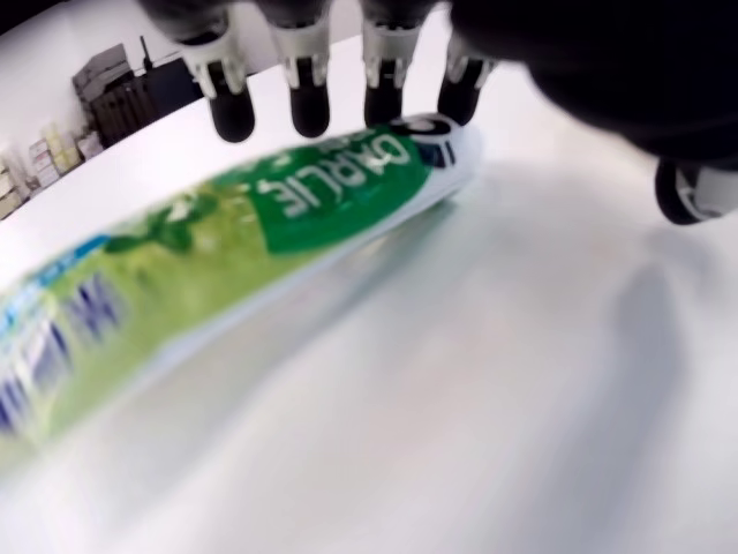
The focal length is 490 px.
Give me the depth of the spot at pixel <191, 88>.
377 centimeters

